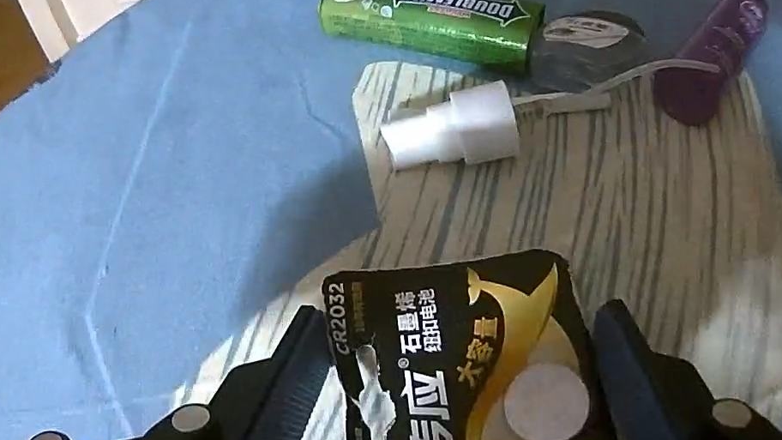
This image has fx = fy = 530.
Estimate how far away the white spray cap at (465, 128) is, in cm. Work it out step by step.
Actual size ~ 3.7 cm
Edges: (388, 148), (515, 116)
Apparent size = sqrt((515 - 388)**2 + (148 - 116)**2) = 131 px
Depth = focal length * actual size / apparent size = 530 * 3.7 / 131 = 15.0 cm
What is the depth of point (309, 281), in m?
0.131
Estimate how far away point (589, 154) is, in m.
0.158
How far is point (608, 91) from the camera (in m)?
0.172
